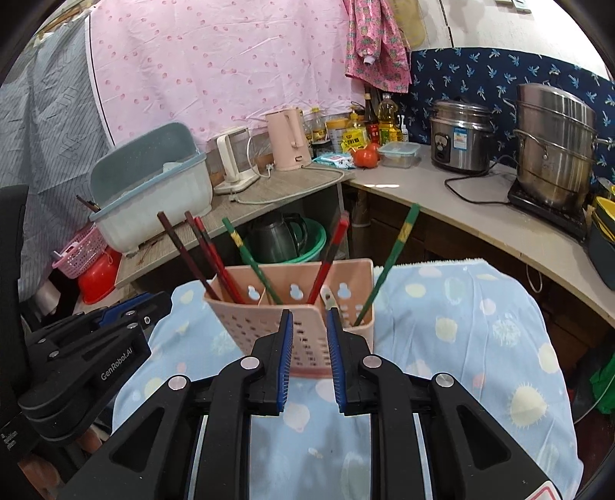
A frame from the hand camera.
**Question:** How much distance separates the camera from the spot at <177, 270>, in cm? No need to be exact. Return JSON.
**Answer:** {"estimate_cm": 72}

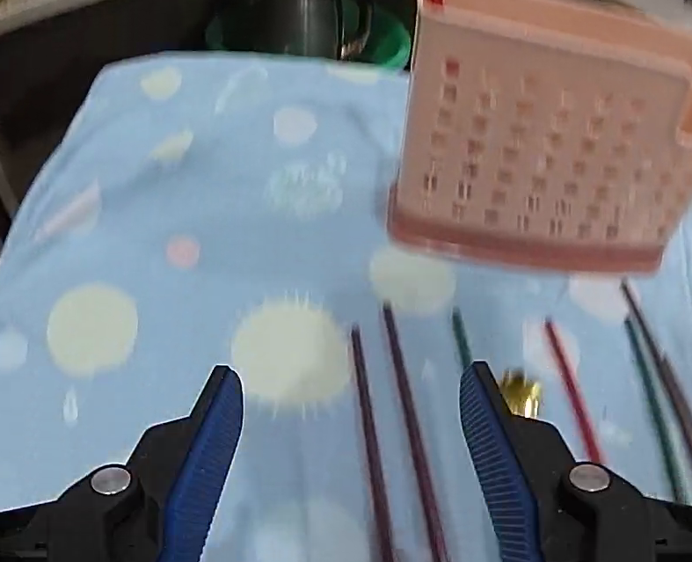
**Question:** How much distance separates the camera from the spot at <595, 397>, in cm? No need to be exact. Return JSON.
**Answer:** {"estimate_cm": 26}

